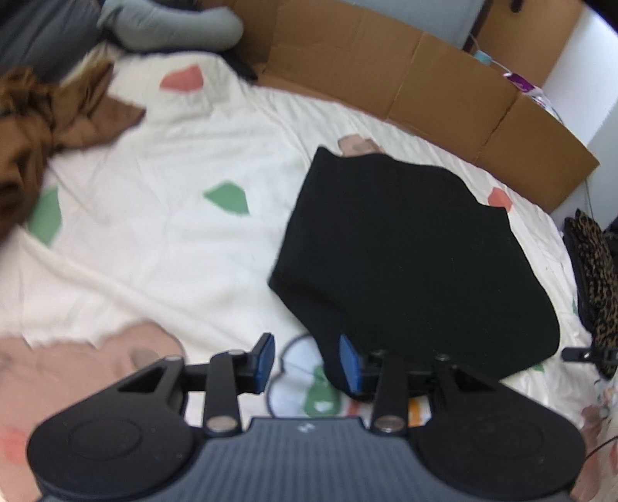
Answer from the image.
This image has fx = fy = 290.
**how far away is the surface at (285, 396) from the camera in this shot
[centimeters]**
That's 19.4 cm.

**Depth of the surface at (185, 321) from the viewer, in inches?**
It's 8.2 in away.

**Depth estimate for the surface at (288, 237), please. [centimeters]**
Estimated at 25.9 cm.

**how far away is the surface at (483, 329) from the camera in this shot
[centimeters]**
Roughly 25.6 cm from the viewpoint.

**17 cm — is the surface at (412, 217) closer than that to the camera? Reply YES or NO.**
NO

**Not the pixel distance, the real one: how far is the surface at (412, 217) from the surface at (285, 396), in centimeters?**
Close to 22.4 cm.

